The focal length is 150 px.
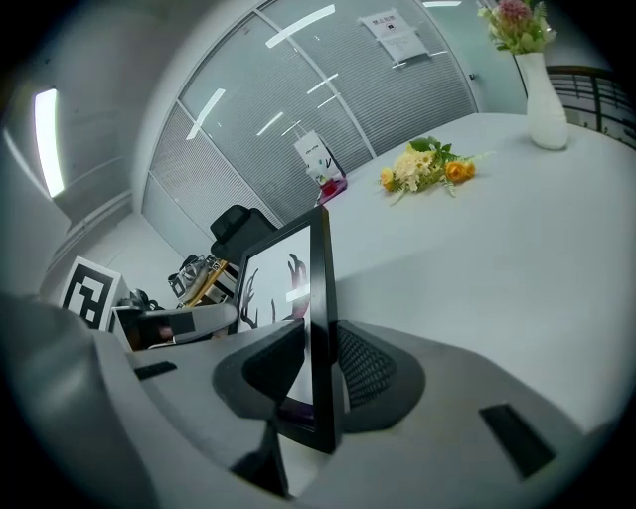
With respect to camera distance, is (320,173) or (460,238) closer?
(460,238)

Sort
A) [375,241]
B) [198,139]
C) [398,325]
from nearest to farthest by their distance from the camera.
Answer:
[398,325] → [375,241] → [198,139]

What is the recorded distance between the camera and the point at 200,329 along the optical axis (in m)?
0.114

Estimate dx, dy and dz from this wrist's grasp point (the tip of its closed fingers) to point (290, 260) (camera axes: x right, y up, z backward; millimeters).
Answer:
(-22, 42, -37)

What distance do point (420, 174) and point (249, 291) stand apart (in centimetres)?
34.8

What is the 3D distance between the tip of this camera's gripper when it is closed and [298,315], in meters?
0.018

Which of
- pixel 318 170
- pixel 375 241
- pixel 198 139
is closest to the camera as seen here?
pixel 375 241

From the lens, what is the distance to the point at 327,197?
59.7 cm

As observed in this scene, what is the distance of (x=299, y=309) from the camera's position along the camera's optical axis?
0.121m

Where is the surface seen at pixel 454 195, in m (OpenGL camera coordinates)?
(0.230, 0.094, -0.198)

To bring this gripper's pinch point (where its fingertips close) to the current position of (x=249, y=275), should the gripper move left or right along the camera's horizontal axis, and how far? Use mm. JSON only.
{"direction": "left", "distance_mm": 79}

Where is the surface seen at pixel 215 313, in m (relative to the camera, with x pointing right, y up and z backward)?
(-0.112, -0.068, -0.134)

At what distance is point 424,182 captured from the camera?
249 mm

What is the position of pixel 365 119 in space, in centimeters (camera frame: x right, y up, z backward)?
(33.0, 96.6, -88.1)

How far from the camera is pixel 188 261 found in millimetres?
1096

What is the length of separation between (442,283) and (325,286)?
128 mm

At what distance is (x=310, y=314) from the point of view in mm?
112

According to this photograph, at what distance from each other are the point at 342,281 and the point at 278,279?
0.384ft

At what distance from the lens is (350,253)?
27.0 centimetres

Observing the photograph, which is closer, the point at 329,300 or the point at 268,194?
the point at 329,300

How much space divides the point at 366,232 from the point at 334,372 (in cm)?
24.4

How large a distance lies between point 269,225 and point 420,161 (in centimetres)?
114.1

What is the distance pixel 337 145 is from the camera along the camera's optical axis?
1.035 metres

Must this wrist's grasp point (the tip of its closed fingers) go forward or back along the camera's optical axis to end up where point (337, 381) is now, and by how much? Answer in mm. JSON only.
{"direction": "back", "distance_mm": 19}

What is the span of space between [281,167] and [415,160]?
1.213 m

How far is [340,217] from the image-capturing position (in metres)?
0.409

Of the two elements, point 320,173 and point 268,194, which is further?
point 268,194
